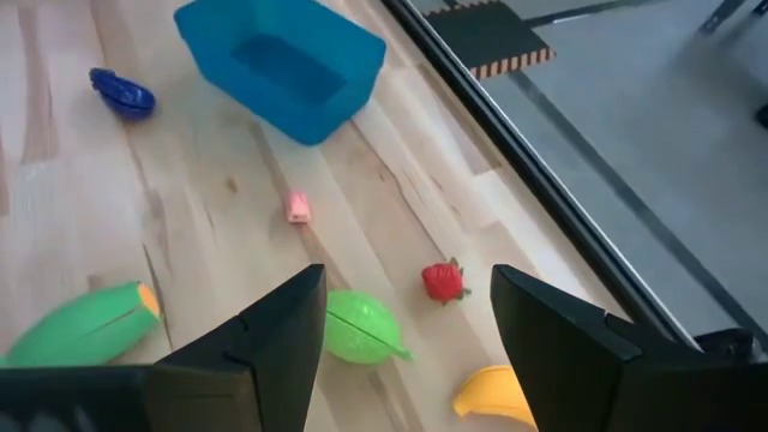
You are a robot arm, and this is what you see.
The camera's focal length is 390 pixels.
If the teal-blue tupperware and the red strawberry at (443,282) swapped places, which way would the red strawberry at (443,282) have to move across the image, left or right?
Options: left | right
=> left
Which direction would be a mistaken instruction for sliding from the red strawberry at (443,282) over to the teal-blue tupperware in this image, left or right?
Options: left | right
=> right
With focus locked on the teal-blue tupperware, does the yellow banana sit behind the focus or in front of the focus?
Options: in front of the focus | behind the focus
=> in front of the focus
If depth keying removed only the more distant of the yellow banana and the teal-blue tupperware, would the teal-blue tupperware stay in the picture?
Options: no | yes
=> no
